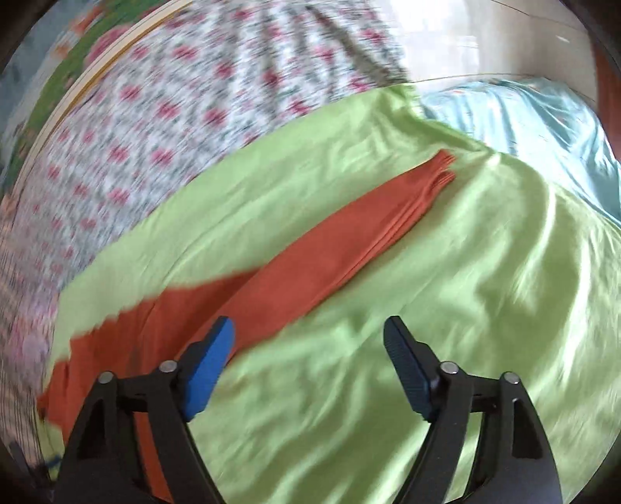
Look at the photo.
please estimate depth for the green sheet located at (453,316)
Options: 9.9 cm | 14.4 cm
14.4 cm
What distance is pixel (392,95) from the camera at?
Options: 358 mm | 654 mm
358 mm
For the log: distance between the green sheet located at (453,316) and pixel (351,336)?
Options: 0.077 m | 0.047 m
0.077 m
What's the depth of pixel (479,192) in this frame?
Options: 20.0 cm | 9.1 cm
20.0 cm
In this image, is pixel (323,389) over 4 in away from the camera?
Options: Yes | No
Yes
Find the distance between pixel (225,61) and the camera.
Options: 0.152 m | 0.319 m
0.319 m
